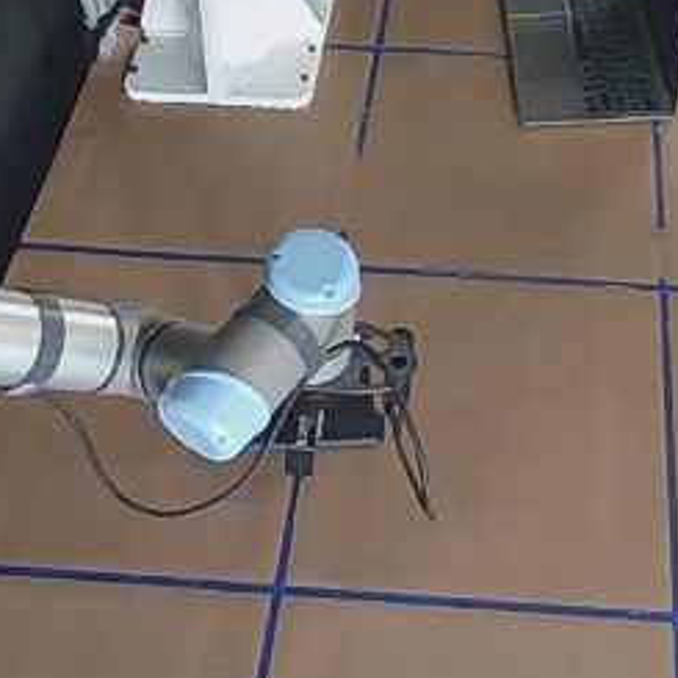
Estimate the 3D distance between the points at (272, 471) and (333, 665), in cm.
22.0
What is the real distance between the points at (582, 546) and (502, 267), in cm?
36.8
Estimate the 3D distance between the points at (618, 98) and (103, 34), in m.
0.739
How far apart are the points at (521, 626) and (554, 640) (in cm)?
3.5
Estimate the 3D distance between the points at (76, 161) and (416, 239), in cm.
47.3
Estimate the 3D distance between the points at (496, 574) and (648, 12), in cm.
88.7
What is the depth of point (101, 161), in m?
1.352
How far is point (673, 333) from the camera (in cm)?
120.4
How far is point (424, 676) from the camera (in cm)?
97.5
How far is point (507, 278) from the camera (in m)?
1.245
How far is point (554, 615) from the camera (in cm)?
100.6
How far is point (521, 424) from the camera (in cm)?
112.9
